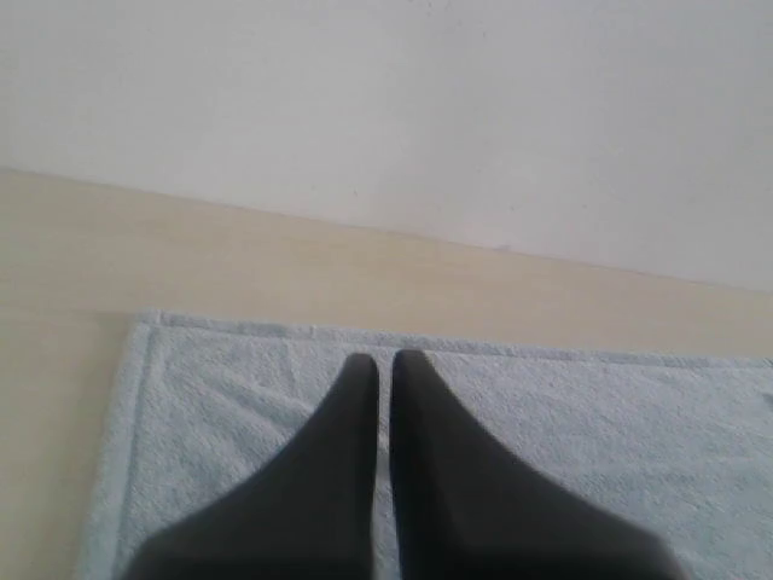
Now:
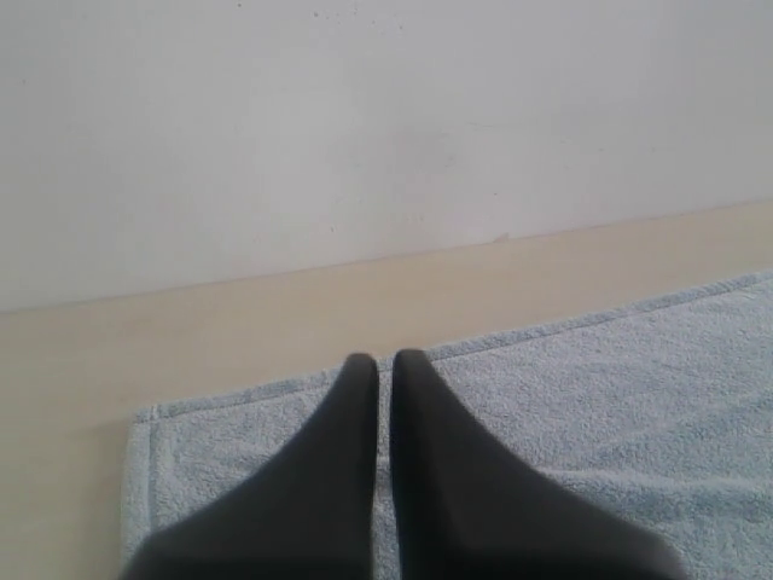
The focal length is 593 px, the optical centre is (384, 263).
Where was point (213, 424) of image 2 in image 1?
[205, 344]
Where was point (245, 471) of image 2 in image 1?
[224, 397]
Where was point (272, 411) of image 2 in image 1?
[259, 349]
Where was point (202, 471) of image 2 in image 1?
[187, 385]
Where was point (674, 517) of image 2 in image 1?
hidden
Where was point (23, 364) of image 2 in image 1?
[44, 230]
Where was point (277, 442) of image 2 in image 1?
[257, 379]
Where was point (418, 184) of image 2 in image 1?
[446, 177]
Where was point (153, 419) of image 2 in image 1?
[155, 324]
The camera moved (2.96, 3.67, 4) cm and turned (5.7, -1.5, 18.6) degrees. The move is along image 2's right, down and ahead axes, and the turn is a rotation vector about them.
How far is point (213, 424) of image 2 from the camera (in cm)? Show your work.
Match in image 1: (205, 344)
Lens distortion: small
Corrected for the turn = (205, 344) rotated by (-5.7, 1.5, -18.6) degrees = (263, 455)
Shift in x = 263 - 213 = 50 px
Pixels from centre = 263 - 384 = -121 px
Depth = (focal length · move right - pixels from centre · move ahead) / shift = (593 · 2.96 - (-121) · 4) / 50 = (1755.28 - (-484)) / 50 = 2239.28 / 50 = 44.8 cm
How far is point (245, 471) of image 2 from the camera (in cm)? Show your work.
Match in image 1: (224, 397)
Lens distortion: small
Corrected for the turn = (224, 397) rotated by (-5.7, 1.5, -18.6) degrees = (297, 502)
Shift in x = 297 - 245 = 52 px
Pixels from centre = 297 - 384 = -87 px
Depth = (focal length · move right - pixels from centre · move ahead) / shift = (593 · 2.96 - (-87) · 4) / 52 = (1755.28 - (-348)) / 52 = 2103.28 / 52 = 40.4 cm
